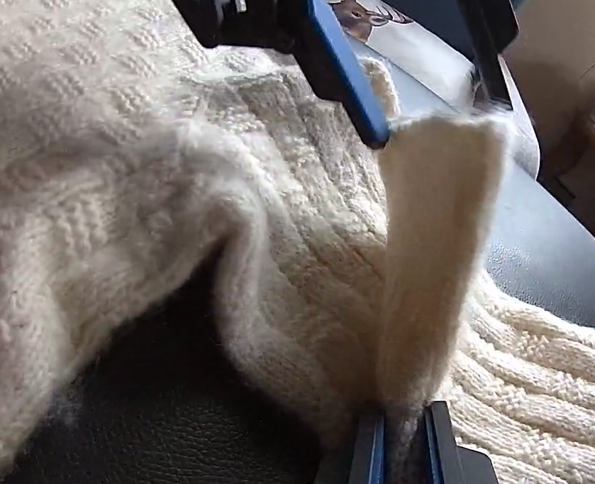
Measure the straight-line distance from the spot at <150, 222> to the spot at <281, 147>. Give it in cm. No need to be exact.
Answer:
6
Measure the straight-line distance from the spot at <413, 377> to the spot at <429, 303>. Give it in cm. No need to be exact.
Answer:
2
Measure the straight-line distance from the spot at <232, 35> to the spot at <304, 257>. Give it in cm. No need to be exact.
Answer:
7
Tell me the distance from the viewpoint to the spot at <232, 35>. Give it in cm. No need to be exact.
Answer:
13
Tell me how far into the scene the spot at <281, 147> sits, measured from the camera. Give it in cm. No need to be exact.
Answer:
16
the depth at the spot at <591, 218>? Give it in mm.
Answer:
985
